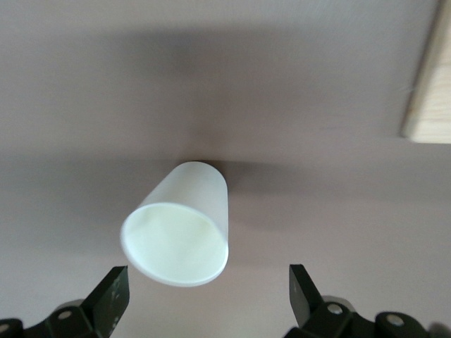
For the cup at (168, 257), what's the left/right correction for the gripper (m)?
Left 0.035 m
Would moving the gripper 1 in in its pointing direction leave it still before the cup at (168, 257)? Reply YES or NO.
YES
